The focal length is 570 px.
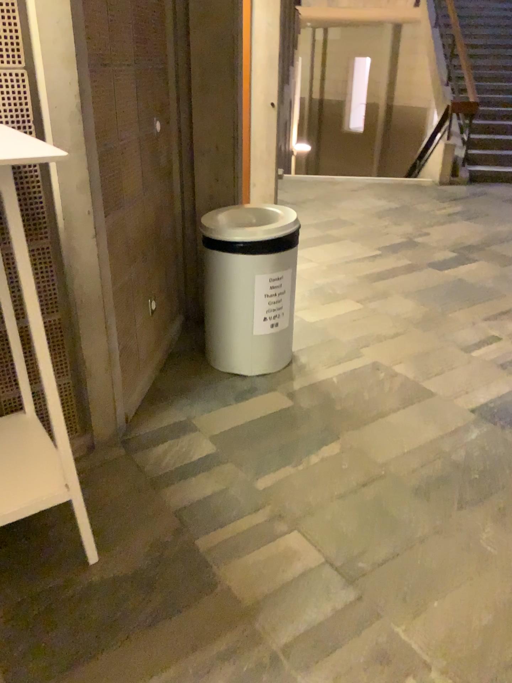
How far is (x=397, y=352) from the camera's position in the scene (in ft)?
9.74

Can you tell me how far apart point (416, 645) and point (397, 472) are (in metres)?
0.70

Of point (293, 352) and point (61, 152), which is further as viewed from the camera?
point (293, 352)

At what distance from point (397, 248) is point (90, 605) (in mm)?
3752

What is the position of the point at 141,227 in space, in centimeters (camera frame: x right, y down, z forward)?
(-48, -46, 242)

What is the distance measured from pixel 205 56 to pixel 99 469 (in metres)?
1.90

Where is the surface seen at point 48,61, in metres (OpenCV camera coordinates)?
(-0.59, -0.77, 1.61)

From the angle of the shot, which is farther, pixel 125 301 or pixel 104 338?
pixel 125 301

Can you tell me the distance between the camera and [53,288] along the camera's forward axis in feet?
6.17

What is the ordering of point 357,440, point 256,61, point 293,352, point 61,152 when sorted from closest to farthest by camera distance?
point 61,152
point 357,440
point 293,352
point 256,61

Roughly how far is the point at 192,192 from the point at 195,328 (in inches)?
29.3

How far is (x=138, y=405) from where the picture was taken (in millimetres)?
2469

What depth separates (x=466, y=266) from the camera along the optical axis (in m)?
4.20

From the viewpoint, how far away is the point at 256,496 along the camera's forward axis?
6.43ft

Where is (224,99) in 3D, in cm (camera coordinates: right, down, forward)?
(-15, -111, 267)

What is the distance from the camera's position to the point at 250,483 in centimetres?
202

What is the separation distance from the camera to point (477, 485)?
2033 millimetres

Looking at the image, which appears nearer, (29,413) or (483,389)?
(29,413)

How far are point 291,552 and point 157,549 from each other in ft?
1.34

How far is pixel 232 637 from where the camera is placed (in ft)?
4.84

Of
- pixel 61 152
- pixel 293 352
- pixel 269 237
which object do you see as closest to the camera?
pixel 61 152

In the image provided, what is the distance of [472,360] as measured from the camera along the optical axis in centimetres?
289

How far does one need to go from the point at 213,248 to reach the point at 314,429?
89 centimetres
